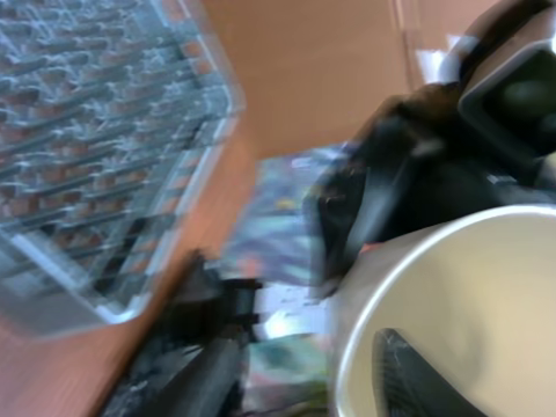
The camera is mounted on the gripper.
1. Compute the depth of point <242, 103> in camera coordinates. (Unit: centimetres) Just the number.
90.3
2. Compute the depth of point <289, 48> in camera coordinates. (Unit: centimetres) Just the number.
81.3
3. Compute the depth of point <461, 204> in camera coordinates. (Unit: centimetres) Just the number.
16.3
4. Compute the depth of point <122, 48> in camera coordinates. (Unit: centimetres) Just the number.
57.8
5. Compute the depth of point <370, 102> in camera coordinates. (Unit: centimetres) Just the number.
83.3
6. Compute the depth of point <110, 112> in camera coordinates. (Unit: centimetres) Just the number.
54.2
